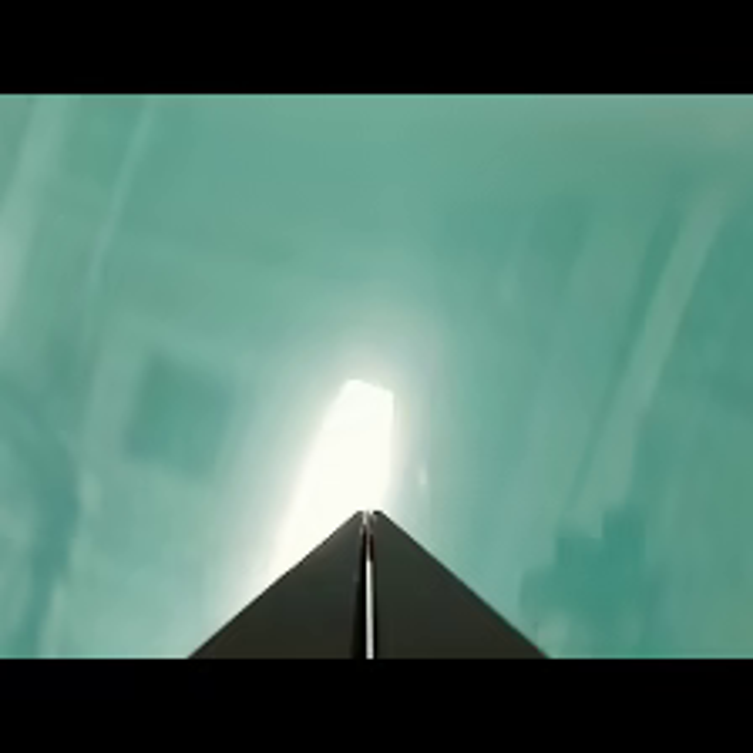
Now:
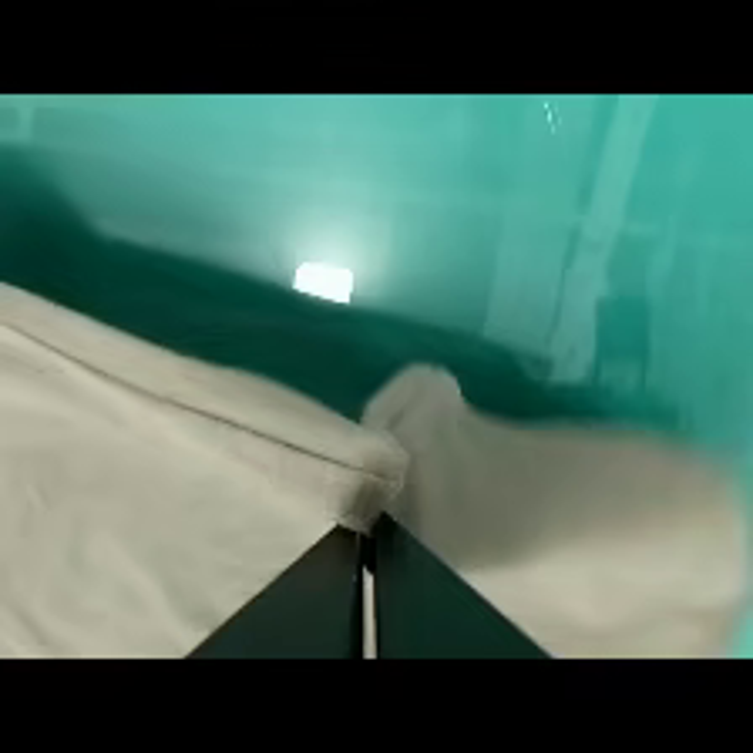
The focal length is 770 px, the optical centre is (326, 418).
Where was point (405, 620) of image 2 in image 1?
on the gripper
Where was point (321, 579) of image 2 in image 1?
on the gripper
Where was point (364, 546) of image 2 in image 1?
on the gripper
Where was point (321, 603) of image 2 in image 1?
on the gripper
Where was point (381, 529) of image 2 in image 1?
on the gripper
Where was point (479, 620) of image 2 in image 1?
on the gripper
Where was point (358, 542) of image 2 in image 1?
on the gripper
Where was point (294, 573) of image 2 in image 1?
on the gripper
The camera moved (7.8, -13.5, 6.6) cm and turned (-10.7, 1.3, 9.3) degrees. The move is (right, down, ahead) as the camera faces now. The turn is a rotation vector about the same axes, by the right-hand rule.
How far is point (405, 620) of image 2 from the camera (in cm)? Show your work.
In image 1: it moves with the camera, so can't triangulate
Depth by eye ≈ 12.1 cm
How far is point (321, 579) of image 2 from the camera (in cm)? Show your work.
In image 1: it moves with the camera, so can't triangulate
Depth by eye ≈ 13.0 cm
